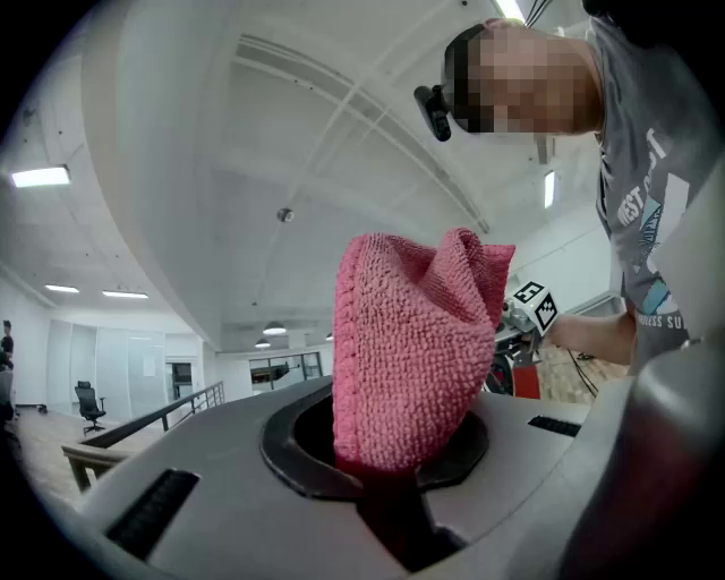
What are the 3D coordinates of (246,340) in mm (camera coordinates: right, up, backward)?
(-5423, -2282, -6459)

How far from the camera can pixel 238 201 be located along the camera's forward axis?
2.076 m

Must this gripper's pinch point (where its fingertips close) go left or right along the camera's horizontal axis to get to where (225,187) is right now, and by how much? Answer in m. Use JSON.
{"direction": "left", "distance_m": 2.040}

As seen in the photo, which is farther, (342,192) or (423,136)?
(342,192)

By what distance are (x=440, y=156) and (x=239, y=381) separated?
952.4cm

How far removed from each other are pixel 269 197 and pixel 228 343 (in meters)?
6.853

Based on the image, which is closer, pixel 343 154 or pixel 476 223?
pixel 343 154

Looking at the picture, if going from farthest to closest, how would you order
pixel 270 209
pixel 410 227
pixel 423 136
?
pixel 410 227
pixel 270 209
pixel 423 136

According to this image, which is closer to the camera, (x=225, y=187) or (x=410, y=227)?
(x=225, y=187)

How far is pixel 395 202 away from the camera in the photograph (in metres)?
2.862

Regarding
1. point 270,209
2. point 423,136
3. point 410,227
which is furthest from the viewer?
point 410,227

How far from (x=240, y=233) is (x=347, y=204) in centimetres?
201.4

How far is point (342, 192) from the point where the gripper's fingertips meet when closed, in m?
2.860

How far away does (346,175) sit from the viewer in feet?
7.253

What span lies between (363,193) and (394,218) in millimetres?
909

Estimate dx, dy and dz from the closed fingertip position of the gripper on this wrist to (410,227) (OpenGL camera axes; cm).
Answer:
(88.4, 139.3, -344.2)

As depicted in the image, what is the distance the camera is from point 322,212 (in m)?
2.731

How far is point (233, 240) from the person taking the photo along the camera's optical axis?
2.690 metres

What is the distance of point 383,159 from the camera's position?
6.843 feet

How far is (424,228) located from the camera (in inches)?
143.56

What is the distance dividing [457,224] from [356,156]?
9.439 feet

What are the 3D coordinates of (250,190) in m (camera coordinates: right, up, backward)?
(-1.728, 1.432, -2.011)

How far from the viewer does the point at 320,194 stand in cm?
239.3

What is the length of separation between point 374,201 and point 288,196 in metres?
1.402

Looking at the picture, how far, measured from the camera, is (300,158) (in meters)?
1.791

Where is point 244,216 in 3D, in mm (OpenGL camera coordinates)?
(-2073, 1192, -2350)
